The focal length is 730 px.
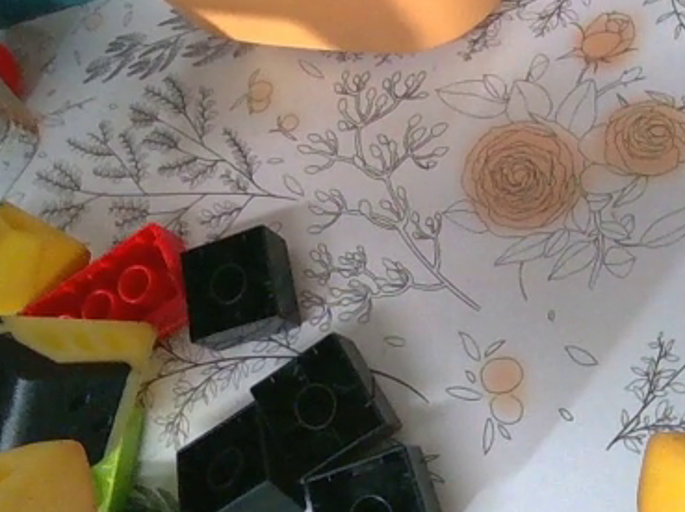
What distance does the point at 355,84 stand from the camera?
268 mm

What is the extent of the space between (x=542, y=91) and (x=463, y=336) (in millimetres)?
87

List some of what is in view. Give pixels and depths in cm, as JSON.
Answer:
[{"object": "red lego", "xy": [114, 284], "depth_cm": 25.2}]

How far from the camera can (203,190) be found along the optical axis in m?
0.278

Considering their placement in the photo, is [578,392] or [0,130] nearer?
[0,130]

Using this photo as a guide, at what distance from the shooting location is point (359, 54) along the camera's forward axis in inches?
10.64

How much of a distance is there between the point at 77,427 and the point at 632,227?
0.172 m

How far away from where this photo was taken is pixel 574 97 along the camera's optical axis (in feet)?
0.781

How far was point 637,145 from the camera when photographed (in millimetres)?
227

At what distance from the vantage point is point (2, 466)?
8.6 cm

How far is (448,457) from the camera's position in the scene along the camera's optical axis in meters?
0.223

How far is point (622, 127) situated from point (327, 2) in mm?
103

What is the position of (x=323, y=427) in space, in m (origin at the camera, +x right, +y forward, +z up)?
(-0.005, 0.216, -0.050)

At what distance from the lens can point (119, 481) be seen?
0.249 m

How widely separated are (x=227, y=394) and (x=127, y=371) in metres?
0.049

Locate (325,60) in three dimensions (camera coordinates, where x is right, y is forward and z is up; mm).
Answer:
(-6, 275, 75)

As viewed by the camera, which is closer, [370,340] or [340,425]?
[340,425]

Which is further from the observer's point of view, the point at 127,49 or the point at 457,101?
the point at 127,49
